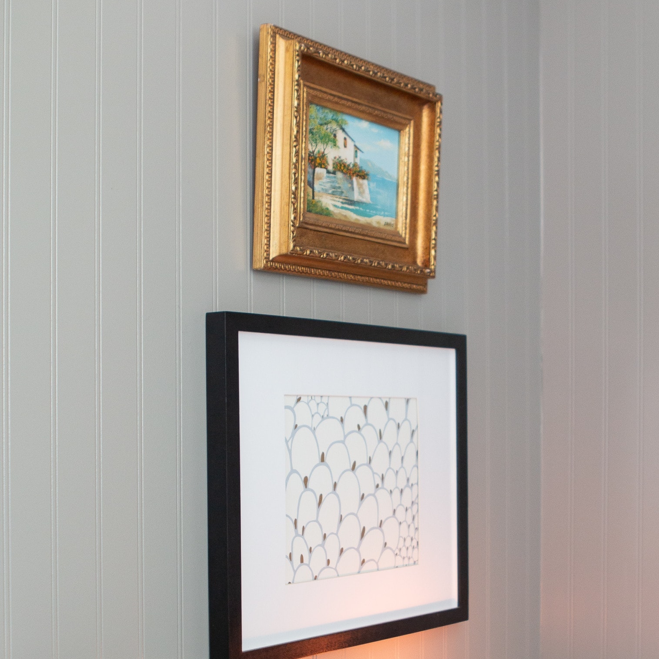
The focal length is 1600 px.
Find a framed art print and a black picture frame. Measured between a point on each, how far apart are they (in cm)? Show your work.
Framed art print: pixel (333, 486), depth ~ 165.5 cm
Black picture frame: pixel (229, 488), depth ~ 151.9 cm
Offset across the image ~ 9.5 cm
Depth offset = 165.5 - 151.9 = 13.6 cm
Distance = sqrt(offset across the image**2 + depth offset**2) = sqrt(9.5**2 + 13.6**2) = 16.6 cm
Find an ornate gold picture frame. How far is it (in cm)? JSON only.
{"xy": [344, 167], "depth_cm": 167.4}
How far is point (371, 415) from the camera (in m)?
1.710
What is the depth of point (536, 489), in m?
2.063
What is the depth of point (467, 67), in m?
1.918
